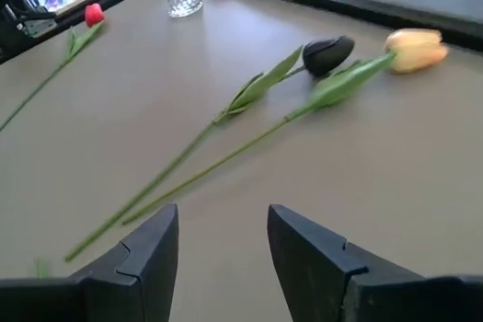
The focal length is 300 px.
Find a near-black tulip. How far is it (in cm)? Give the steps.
Pixel: (326, 53)
Opposite edges: (304, 61), (351, 52)
Apparent span = sqrt((351 - 304)^2 + (61 - 52)^2) = 48 px
True span: about 4.3 cm
Distance = focal length * true span / apparent span = 300 * 4.3 / 48 = 26.9 cm
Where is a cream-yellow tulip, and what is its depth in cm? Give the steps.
Pixel: (415, 44)
Opposite edges: (410, 28), (422, 67)
Apparent span = sqrt((422 - 410)^2 + (67 - 28)^2) = 41 px
True span: about 3.6 cm
Distance = focal length * true span / apparent span = 300 * 3.6 / 41 = 26.3 cm
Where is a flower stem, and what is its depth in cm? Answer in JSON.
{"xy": [303, 110], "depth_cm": 26.4}
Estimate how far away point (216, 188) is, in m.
0.248
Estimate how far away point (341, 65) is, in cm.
30.2
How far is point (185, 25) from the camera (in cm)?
46.2
